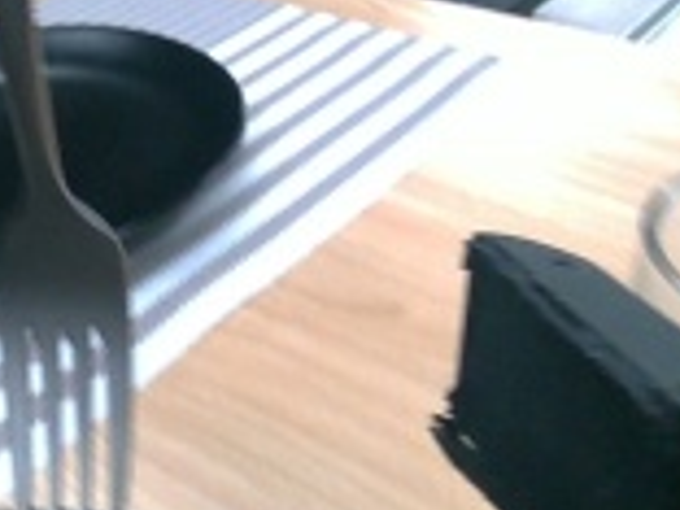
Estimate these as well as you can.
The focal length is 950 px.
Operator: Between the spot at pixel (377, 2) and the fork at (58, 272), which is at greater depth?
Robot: spot at pixel (377, 2)
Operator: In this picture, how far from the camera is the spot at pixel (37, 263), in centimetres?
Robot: 15.3
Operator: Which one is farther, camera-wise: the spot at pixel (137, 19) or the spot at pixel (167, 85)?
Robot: spot at pixel (137, 19)
